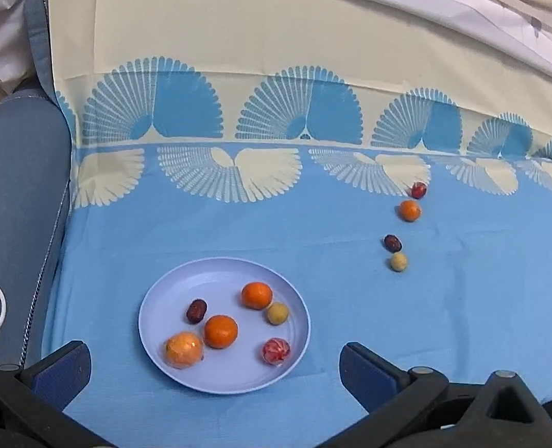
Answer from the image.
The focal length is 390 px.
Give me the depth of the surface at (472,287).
54.1 cm
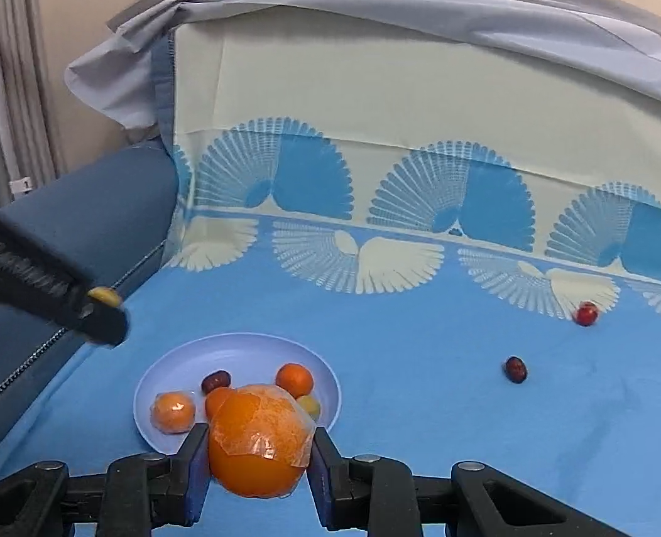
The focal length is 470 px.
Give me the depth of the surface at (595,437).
40.1 cm
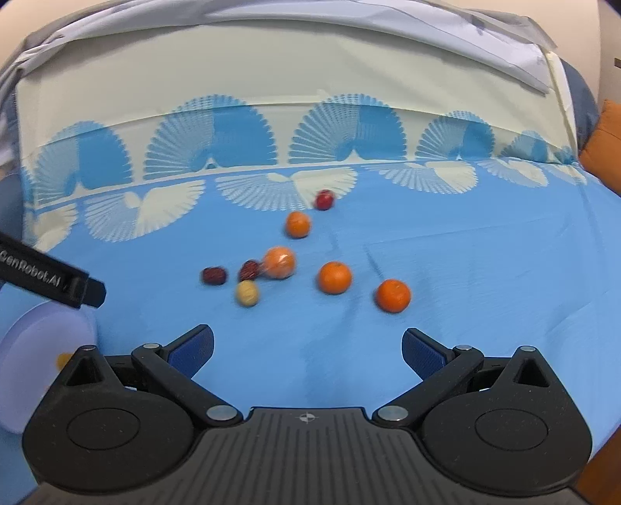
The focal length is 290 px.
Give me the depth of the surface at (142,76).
41.9 cm
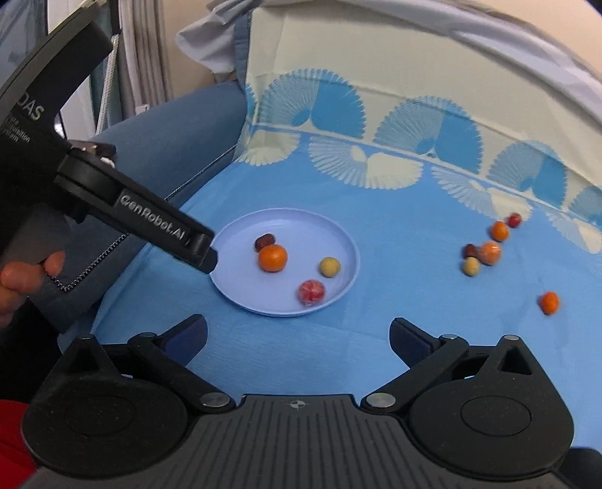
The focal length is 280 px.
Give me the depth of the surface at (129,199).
10.7 cm
